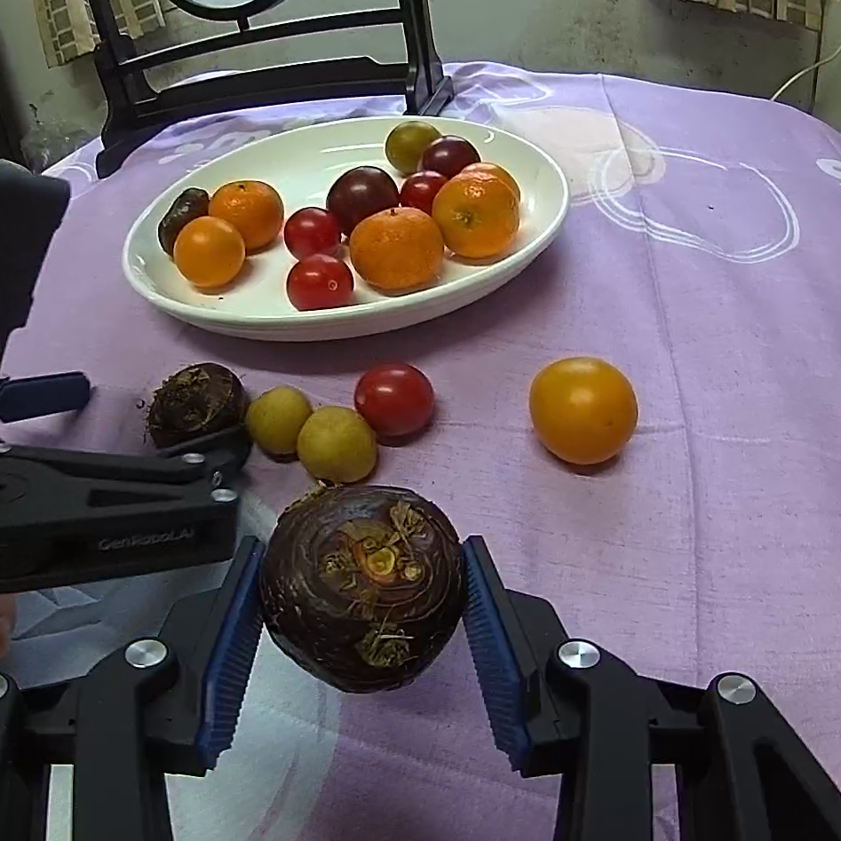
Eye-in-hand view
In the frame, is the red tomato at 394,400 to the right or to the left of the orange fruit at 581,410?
left
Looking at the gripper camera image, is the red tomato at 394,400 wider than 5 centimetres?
no
